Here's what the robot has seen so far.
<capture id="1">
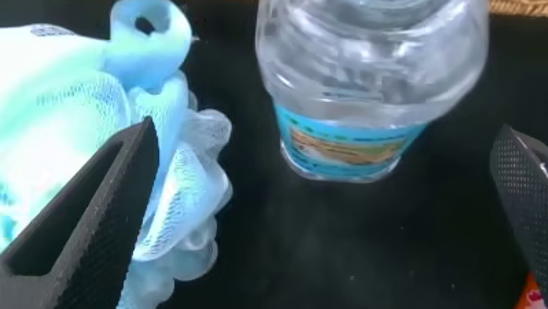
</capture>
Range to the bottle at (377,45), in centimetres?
10cm.
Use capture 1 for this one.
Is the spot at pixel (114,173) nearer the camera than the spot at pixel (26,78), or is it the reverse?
The spot at pixel (114,173).
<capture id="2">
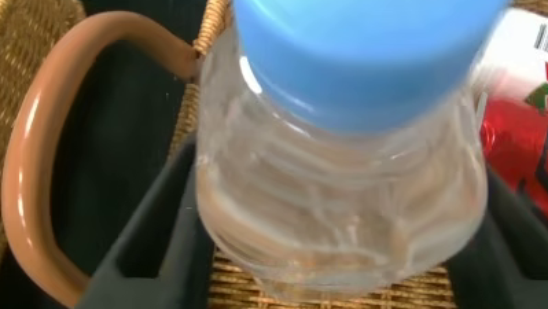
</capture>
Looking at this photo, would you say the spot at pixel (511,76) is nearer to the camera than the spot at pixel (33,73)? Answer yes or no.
Yes.
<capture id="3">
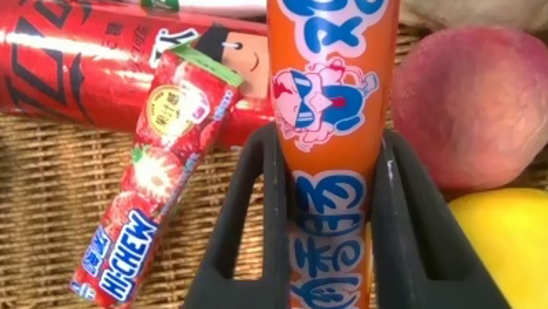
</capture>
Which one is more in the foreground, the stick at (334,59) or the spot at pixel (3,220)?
The stick at (334,59).
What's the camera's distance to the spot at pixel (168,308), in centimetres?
23cm.
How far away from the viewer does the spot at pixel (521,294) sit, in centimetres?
17cm.
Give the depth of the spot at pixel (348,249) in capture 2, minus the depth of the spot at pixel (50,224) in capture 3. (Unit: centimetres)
-15cm.
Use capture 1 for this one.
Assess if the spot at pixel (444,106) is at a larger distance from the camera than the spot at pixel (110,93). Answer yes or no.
No.
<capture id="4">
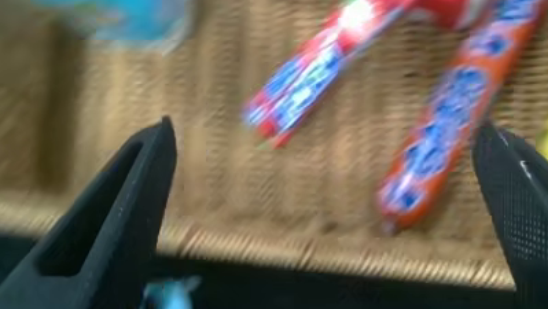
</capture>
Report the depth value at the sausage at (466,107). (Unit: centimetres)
23cm.
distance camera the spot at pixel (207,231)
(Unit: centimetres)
21cm.
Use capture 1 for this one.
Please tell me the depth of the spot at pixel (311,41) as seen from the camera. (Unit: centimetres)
11cm.
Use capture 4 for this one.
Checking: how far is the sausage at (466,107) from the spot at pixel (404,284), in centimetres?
11cm.
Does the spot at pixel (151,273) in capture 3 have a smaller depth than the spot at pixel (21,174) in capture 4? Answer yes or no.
Yes.
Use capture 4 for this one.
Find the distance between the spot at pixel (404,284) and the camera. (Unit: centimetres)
25cm.
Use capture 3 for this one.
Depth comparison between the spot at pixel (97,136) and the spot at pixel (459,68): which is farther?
The spot at pixel (97,136).
